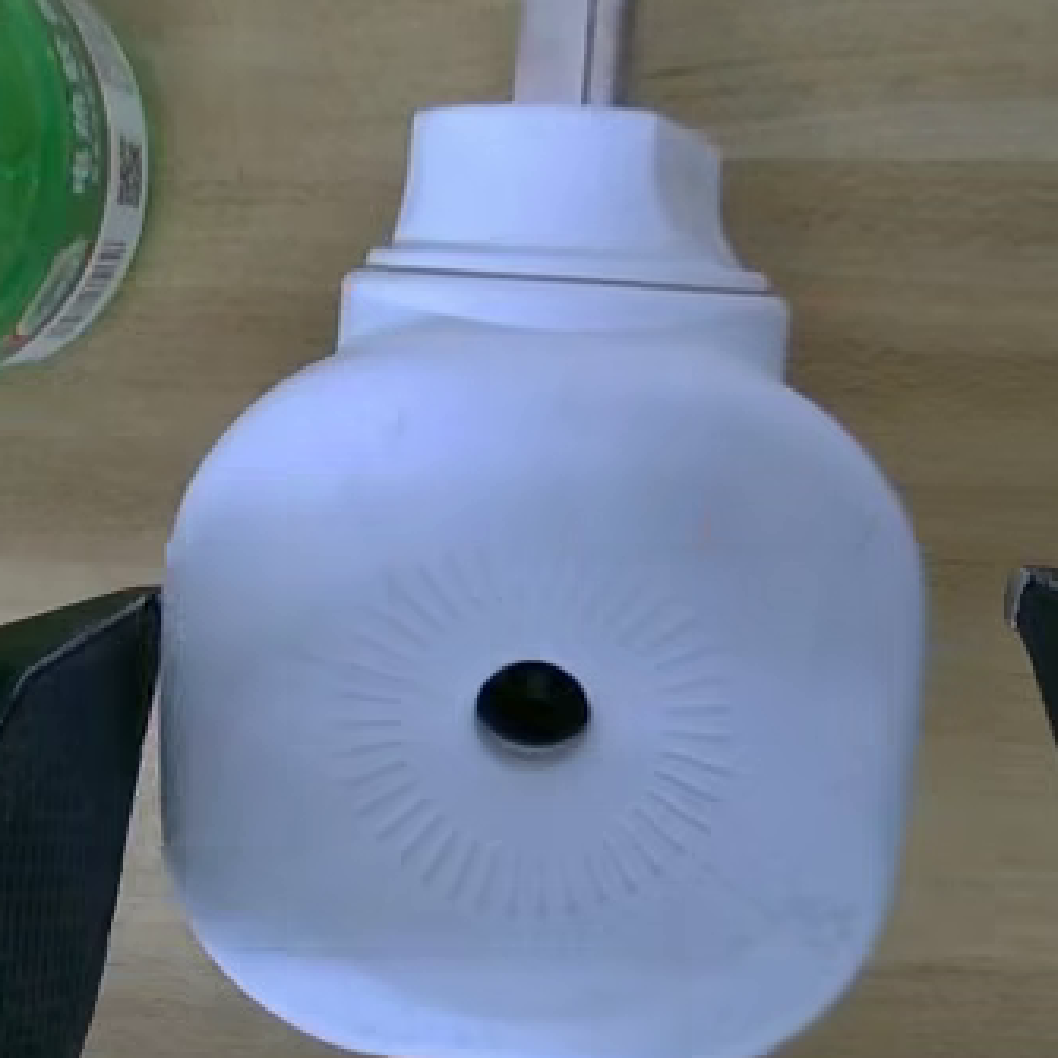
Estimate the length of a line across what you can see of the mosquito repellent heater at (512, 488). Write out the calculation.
Physical span ≈ 5.0 cm
Edge pixels: (197, 475), (898, 506)
Span in pixels = √((898 − 197)² + (506 − 475)²) = 702 px
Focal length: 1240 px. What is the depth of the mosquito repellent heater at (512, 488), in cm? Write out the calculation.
Depth = focal length × physical span ÷ span in pixels = 1240 × 5.0 ÷ 702 = 8.8 cm
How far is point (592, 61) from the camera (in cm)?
11.5
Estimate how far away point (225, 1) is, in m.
0.125
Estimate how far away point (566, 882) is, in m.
0.088
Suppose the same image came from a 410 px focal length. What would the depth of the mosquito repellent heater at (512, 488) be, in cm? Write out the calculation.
Depth = focal length × physical span ÷ span in pixels = 410 × 5.0 ÷ 702 = 2.9 cm
